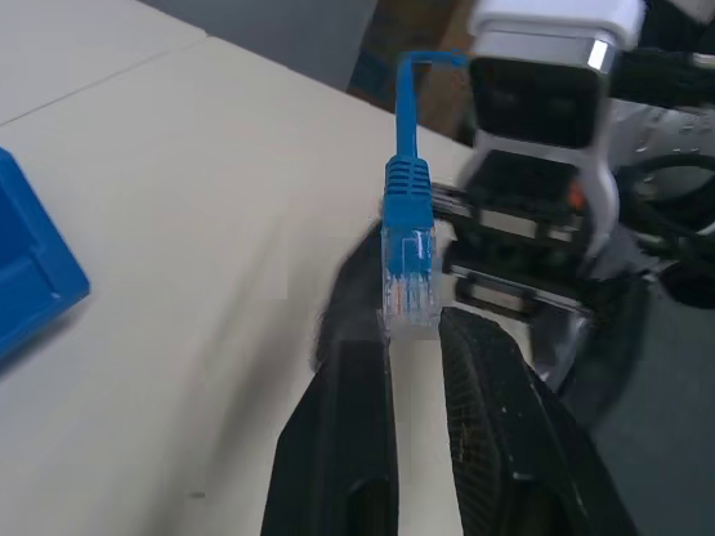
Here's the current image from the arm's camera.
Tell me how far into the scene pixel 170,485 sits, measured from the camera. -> approx. 20.5 centimetres
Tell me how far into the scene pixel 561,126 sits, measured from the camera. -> approx. 15.5 centimetres
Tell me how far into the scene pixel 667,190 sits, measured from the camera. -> approx. 21.2 centimetres
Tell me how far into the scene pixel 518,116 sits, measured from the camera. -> approx. 15.8 centimetres
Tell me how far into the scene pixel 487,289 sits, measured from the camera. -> approx. 19.2 centimetres
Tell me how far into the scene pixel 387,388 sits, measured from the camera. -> approx. 7.0 centimetres
